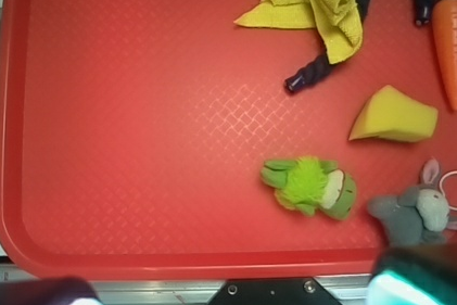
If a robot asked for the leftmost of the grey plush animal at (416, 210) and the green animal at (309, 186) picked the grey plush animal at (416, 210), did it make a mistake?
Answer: yes
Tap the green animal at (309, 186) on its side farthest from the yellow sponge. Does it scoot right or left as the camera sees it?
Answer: right
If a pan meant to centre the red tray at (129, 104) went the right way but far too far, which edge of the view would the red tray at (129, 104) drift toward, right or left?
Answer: right
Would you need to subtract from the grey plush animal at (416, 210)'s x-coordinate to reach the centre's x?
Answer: yes
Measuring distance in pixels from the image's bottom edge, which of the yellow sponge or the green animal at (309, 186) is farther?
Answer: the yellow sponge
